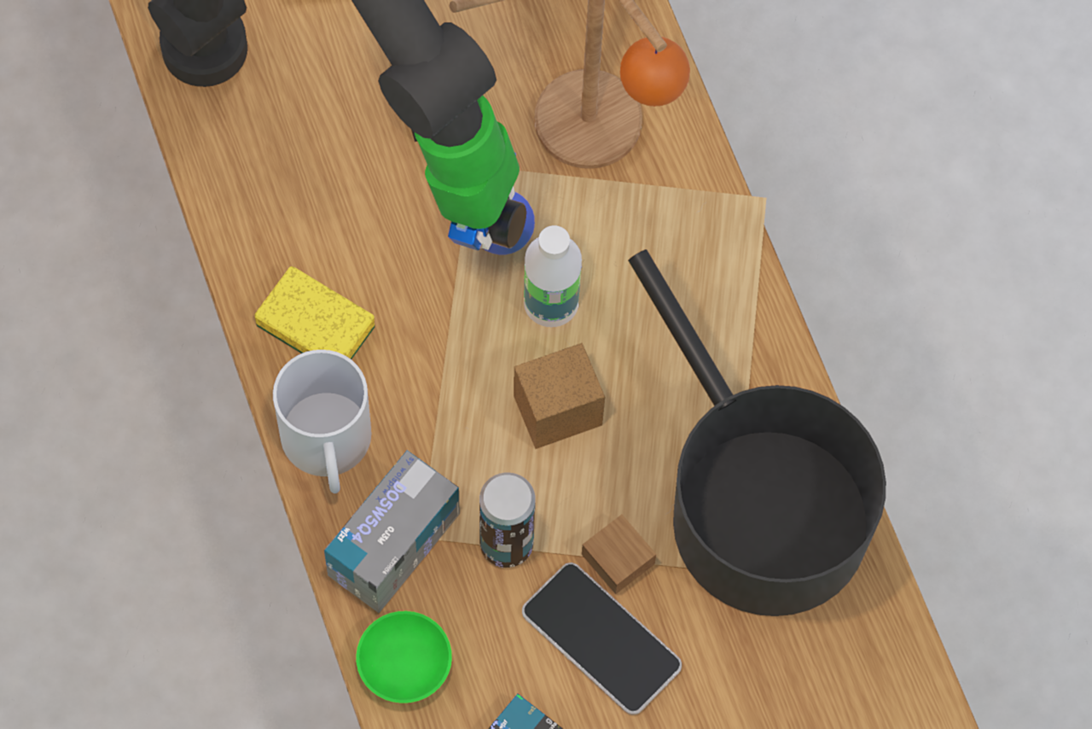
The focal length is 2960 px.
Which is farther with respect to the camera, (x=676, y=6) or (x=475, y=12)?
(x=676, y=6)

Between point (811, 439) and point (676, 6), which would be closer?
point (811, 439)

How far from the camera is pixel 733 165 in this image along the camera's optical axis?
3077 mm

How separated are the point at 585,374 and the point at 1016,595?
950 millimetres

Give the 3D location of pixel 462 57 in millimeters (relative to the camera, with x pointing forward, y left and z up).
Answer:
(2499, 70, 259)

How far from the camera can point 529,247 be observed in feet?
9.566

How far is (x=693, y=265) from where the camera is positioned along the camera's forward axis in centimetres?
302.9

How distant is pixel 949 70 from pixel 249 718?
125.5cm

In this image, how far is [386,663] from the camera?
2861 mm

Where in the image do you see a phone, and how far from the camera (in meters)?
[601, 638], 2.870 meters

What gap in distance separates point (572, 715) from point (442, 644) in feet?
0.471

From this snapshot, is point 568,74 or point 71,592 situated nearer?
point 568,74

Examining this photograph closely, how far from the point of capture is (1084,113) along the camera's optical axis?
12.746ft

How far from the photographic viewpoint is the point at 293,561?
362.9 centimetres

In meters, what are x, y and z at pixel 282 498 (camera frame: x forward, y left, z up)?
(2.929, 0.261, -0.132)

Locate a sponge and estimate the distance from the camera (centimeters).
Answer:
(313, 317), 297.4 centimeters

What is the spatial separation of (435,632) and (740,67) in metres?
1.279

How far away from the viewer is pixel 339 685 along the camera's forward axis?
357.0 centimetres

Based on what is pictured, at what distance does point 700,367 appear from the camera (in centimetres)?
285.6
